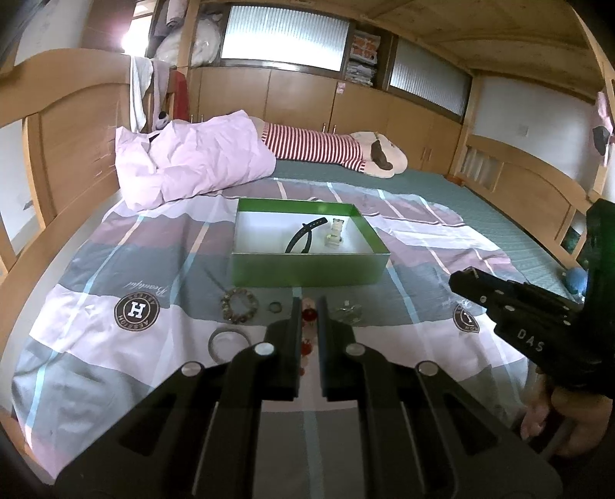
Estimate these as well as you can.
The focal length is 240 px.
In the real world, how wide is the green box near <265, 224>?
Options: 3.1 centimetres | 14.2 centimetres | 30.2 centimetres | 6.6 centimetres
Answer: 30.2 centimetres
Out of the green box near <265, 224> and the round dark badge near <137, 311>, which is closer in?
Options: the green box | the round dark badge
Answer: the round dark badge
